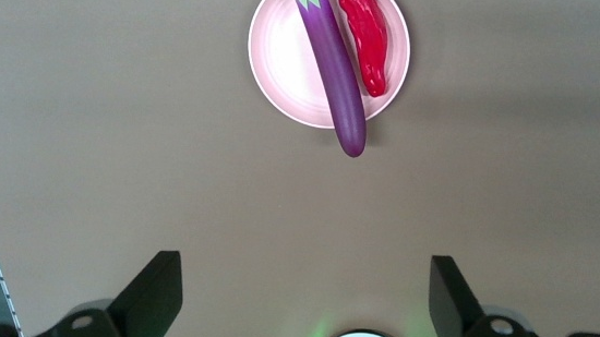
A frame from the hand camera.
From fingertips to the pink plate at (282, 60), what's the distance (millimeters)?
approx. 402 millimetres
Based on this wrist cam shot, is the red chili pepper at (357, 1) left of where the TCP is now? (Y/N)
N
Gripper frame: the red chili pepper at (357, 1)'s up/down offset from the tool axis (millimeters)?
167 millimetres up
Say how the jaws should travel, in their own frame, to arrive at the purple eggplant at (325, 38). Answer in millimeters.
2 millimetres right, 126 millimetres up and 322 millimetres forward
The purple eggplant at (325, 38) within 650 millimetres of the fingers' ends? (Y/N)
Y
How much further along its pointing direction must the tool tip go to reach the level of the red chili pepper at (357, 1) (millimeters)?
approx. 322 millimetres
